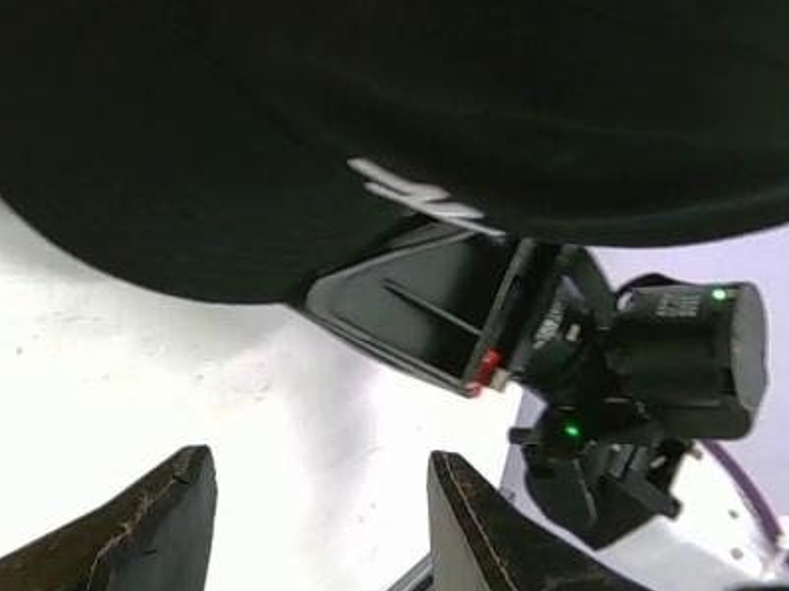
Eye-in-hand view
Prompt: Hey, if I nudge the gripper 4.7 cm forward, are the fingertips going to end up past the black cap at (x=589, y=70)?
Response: Yes

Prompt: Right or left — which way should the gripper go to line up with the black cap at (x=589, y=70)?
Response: Right

